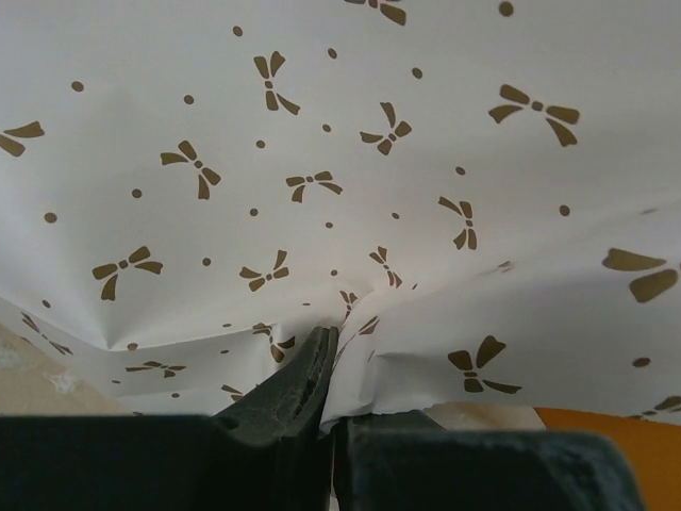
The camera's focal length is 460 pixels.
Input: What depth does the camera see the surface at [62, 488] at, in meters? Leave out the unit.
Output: 0.031
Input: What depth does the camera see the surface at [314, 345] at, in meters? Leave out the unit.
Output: 0.122
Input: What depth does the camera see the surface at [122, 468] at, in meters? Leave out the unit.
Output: 0.031
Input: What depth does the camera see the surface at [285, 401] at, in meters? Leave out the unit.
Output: 0.085
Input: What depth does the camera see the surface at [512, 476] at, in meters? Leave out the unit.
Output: 0.030
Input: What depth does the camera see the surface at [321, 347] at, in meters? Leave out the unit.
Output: 0.121
